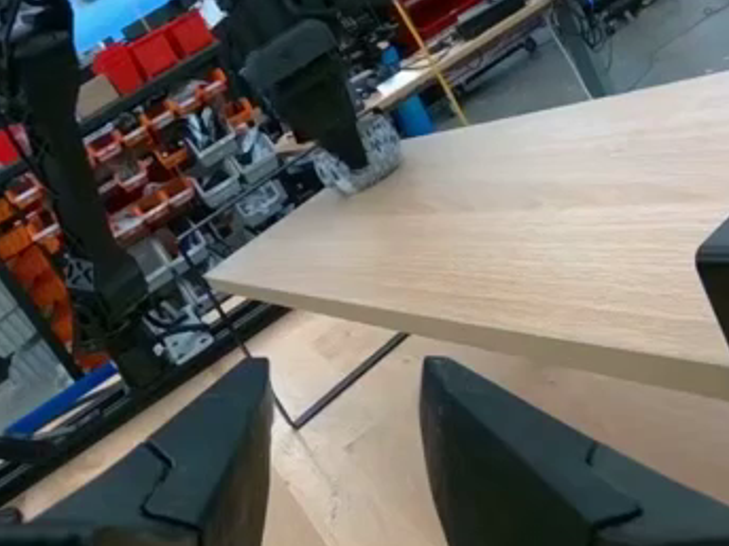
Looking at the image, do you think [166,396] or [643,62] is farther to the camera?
[643,62]

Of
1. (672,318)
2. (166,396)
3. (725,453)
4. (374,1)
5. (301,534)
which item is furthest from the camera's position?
(166,396)

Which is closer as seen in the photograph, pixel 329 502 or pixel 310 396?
pixel 329 502

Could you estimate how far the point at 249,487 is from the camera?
0.080 meters

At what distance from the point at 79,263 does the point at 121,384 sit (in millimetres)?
186

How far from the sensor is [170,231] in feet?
8.138

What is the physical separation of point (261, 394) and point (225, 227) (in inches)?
99.19

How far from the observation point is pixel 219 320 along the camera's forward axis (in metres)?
0.823

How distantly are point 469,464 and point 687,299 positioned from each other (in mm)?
135

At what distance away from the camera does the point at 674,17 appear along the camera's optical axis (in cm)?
372.5

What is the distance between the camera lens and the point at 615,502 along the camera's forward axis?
0.065 meters

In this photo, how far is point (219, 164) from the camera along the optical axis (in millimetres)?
2497

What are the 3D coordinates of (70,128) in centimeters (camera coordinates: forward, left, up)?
(61.7, 27.8, 13.8)

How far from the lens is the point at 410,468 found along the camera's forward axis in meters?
0.435

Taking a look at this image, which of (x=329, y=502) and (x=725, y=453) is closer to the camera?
(x=725, y=453)

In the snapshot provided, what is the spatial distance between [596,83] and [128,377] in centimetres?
294.0

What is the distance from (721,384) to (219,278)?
0.354 m

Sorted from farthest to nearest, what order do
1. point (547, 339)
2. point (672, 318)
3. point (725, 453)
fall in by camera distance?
point (725, 453) > point (547, 339) > point (672, 318)

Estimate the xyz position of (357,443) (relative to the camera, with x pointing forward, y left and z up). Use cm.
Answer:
(48.8, 0.7, -12.1)

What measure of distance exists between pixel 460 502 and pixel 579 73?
11.257ft

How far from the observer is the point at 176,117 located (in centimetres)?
242.6

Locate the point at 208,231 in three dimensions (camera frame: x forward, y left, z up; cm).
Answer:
(252.8, 59.1, 15.5)

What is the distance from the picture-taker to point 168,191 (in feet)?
8.144
